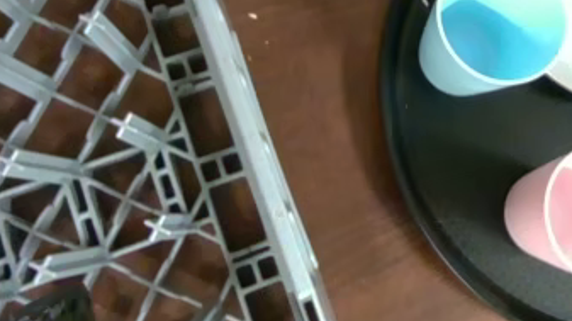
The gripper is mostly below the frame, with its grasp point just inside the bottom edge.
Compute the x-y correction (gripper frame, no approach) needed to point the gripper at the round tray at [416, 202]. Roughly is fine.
right 3 cm, then down 13 cm

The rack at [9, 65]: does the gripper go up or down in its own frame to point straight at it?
down

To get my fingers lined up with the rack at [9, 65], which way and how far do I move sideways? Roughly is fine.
left 18 cm

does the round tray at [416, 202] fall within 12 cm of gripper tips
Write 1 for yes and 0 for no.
0

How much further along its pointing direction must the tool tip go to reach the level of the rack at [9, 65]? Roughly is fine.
19 cm

